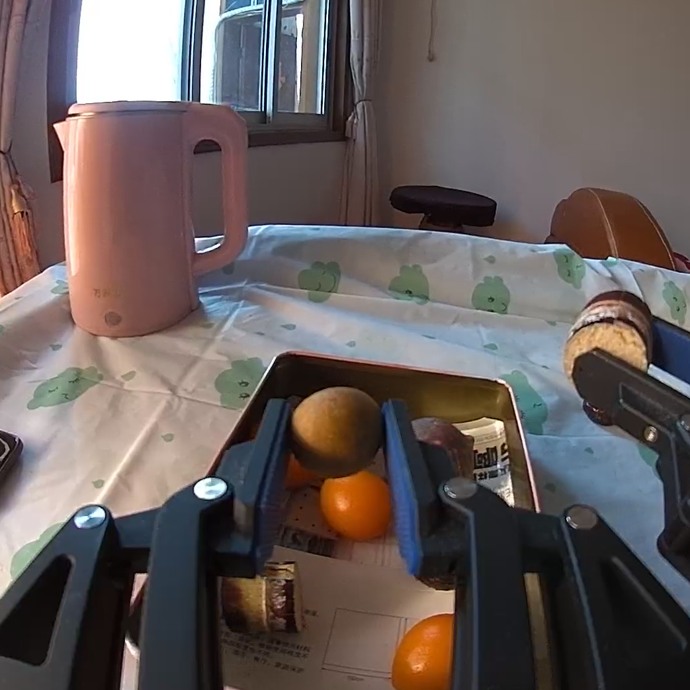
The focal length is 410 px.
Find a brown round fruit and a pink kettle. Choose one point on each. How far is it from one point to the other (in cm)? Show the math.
Brown round fruit: pixel (338, 431), depth: about 10.3 cm
Pink kettle: pixel (135, 264), depth: about 33.0 cm
Gap in the image plane: about 19.4 cm
Depth gap = 33.0 - 10.3 = 22.7 cm
Total distance = sqrt(gap in the image plane^2 + depth gap^2) = sqrt(19.4^2 + 22.7^2) = 29.9 cm
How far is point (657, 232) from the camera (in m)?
1.103
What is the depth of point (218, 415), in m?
0.259
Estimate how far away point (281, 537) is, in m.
0.179
